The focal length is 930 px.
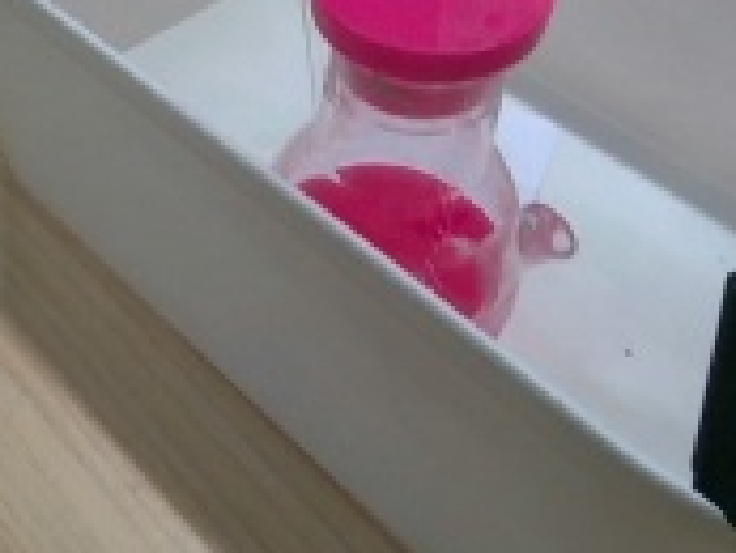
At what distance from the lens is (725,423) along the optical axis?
0.101m

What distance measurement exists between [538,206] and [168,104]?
154 millimetres

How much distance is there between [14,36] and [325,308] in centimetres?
10.2

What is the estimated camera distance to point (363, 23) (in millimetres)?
156

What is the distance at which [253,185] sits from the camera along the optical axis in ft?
0.553

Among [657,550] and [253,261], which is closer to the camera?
[657,550]

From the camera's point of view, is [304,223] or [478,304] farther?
[478,304]

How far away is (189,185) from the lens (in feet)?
0.618

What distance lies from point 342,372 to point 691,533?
0.072m

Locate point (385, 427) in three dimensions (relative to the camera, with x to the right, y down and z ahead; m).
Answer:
(0.003, 0.031, 0.191)

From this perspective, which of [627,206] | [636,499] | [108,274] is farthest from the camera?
[627,206]

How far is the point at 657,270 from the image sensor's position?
0.287 meters

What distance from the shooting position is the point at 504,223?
198mm

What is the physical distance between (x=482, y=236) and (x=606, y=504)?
2.45 inches

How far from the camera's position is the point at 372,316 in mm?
167

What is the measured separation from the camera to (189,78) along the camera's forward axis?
315 millimetres

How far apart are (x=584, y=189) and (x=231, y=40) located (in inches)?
5.22

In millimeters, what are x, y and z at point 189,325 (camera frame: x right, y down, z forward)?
(-48, 13, 240)

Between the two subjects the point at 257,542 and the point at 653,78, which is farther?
the point at 653,78

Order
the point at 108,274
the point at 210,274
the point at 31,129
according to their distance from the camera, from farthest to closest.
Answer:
1. the point at 108,274
2. the point at 31,129
3. the point at 210,274

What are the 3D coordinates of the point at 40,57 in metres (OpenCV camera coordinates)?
(-0.076, -0.051, 0.205)

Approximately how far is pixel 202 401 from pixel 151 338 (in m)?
0.025

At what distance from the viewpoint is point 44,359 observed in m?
0.244
